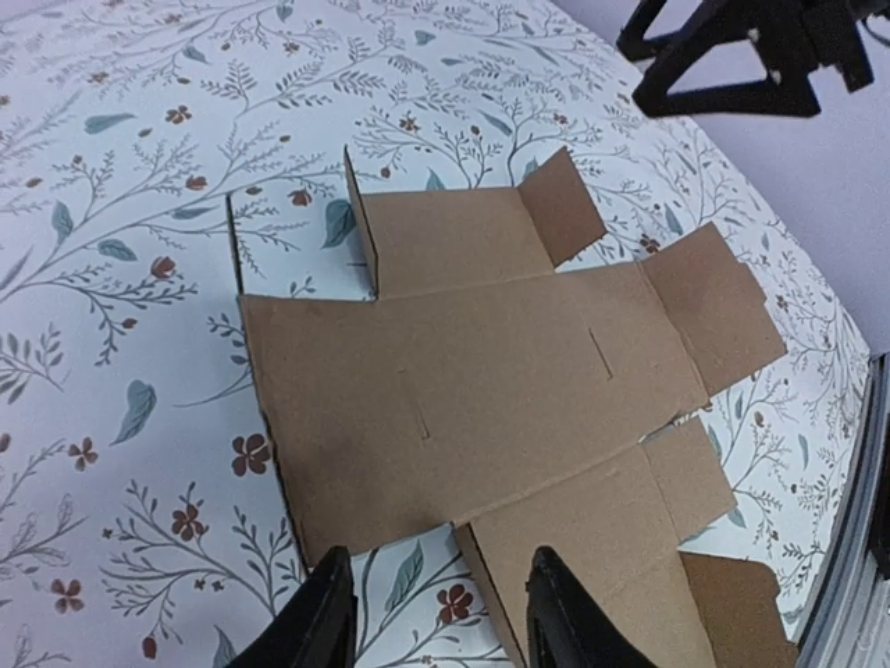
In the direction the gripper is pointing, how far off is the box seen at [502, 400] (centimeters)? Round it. About 11cm, forward only.
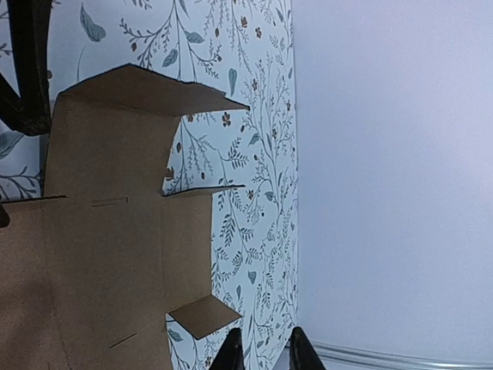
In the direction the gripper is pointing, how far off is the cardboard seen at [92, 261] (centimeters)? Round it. About 7cm, forward only.
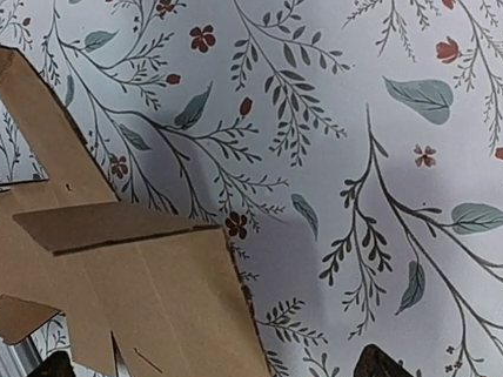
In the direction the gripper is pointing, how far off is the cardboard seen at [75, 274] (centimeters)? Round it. About 14cm, forward only.
